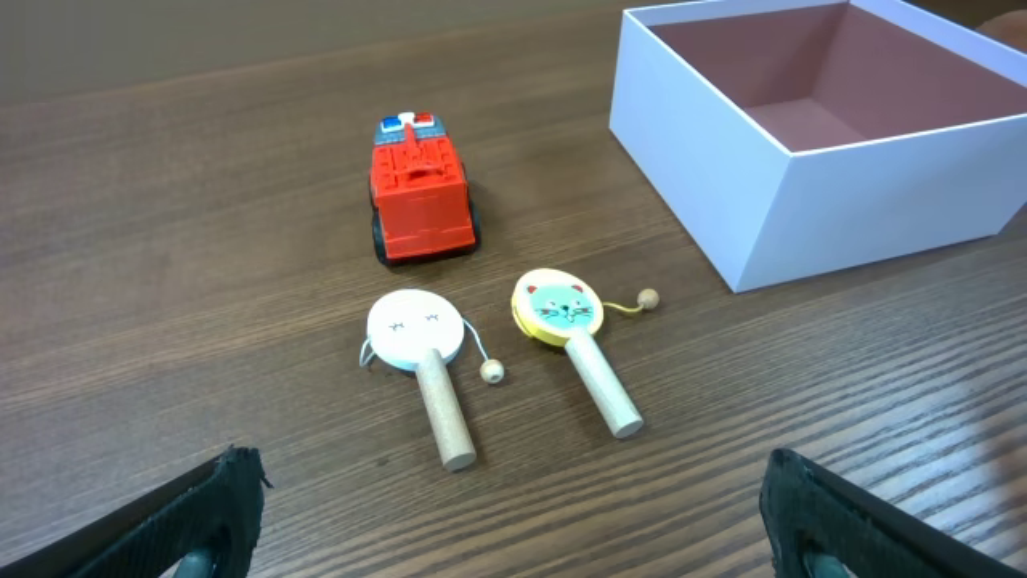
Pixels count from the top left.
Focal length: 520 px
Query: How wide does the red toy truck at pixel x=426, y=215 measure?
Result: about 4.9 cm
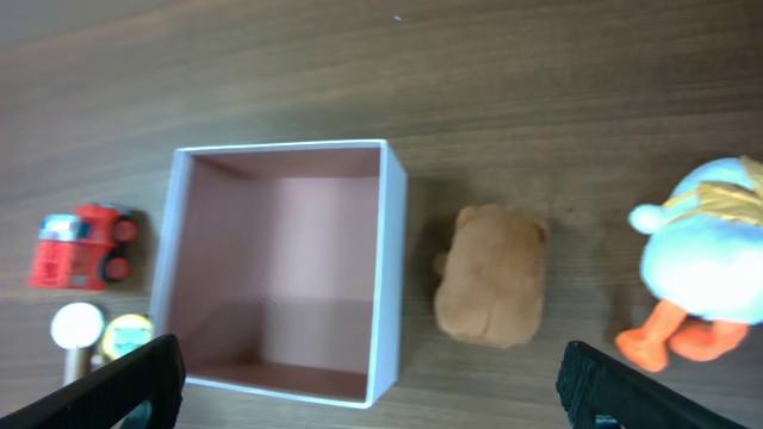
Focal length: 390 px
Query: How wide does the tan plush toy at pixel x=489, y=299 measure?
Result: about 7.4 cm
